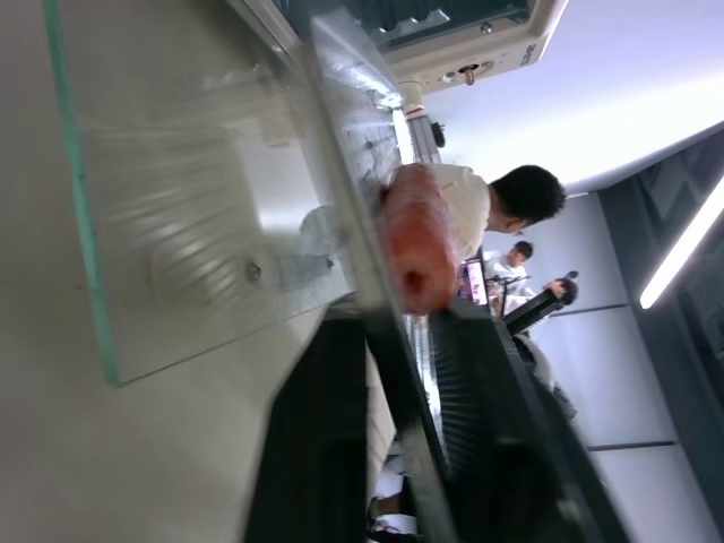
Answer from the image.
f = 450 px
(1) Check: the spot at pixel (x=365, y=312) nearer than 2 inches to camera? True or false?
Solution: false
